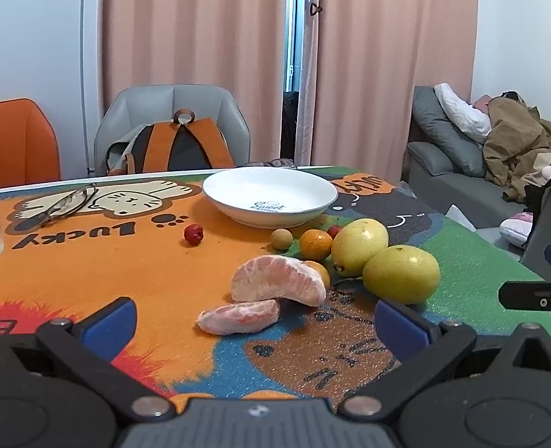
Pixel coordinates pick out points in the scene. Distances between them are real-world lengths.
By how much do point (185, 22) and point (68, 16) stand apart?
0.673 meters

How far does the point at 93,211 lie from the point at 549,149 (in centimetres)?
235.6

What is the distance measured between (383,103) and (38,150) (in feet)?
6.035

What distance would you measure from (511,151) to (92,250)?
2.224m

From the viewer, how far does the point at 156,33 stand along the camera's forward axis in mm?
1461

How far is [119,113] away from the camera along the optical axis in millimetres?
980

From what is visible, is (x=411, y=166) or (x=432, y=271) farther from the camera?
(x=411, y=166)

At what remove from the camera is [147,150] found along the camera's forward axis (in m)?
0.915

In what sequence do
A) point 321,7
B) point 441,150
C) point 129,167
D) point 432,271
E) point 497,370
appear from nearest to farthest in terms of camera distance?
point 497,370
point 432,271
point 129,167
point 321,7
point 441,150

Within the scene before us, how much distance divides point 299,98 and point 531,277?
5.456 feet

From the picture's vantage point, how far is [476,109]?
2033 mm

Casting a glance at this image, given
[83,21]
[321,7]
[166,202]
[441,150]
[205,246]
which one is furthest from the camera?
[441,150]

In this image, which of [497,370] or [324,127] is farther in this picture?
[324,127]

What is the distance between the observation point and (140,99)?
102.2 centimetres

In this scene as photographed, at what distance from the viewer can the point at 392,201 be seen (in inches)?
24.89

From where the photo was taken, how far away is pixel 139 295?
13.33 inches

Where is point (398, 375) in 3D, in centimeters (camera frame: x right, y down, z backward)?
(2.7, 3.3, -7.1)

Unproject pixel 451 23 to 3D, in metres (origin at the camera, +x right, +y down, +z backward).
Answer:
(1.240, -1.371, -2.012)

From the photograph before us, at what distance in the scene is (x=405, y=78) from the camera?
6.694ft

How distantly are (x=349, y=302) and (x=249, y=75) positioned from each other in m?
1.583

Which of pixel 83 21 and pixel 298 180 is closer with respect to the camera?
pixel 298 180

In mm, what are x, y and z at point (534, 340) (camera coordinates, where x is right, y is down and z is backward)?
(71, 32, -76)

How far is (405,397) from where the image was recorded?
6.4cm
